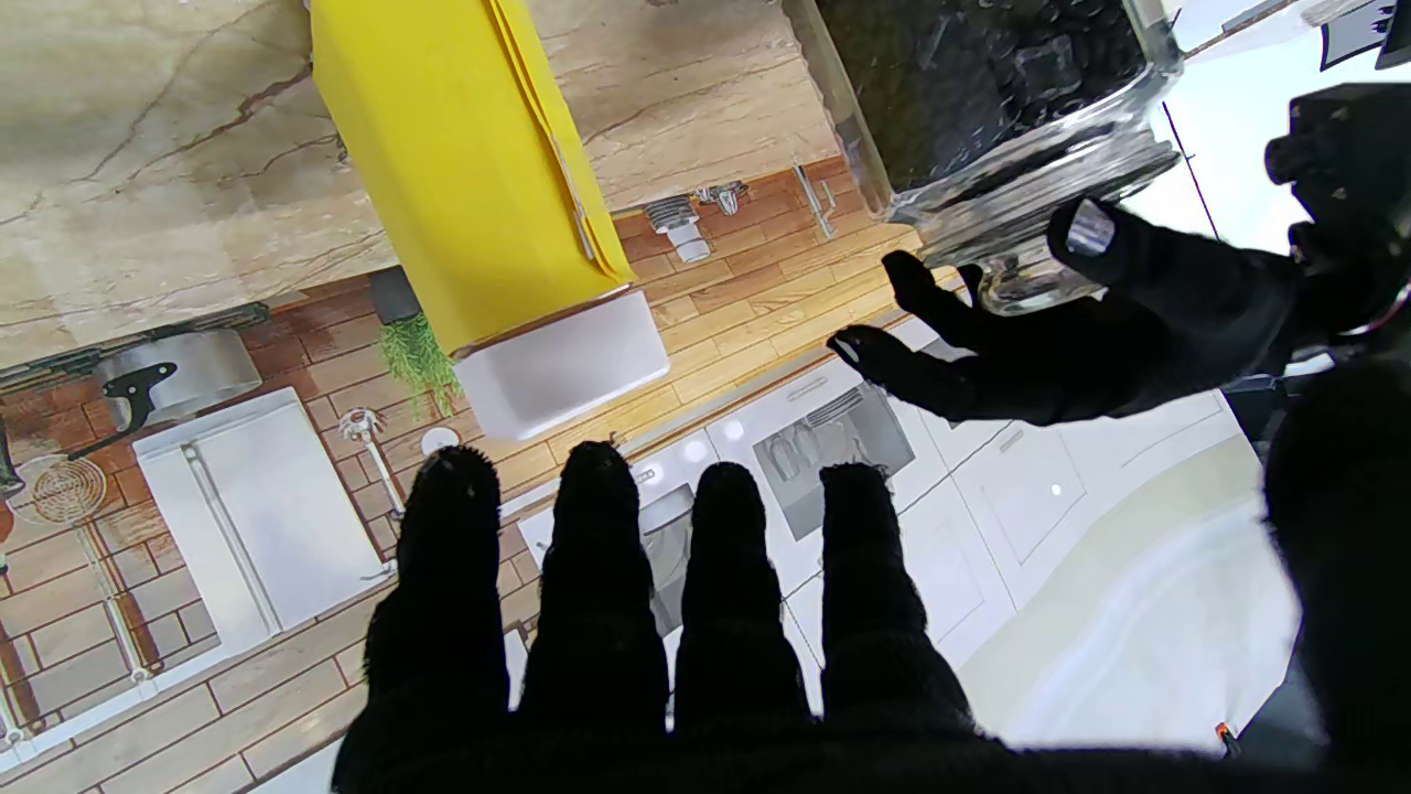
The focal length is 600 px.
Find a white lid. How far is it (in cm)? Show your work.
Pixel: (563, 374)
Edges: (470, 404), (657, 332)
Size in the image = sqrt((657 - 470)^2 + (404 - 332)^2) = 200 px
True size: about 6.8 cm
Depth = focal length * true size / size in the image = 600 * 6.8 / 200 = 20.4 cm
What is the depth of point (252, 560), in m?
0.46
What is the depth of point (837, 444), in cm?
74.8
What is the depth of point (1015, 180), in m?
0.20
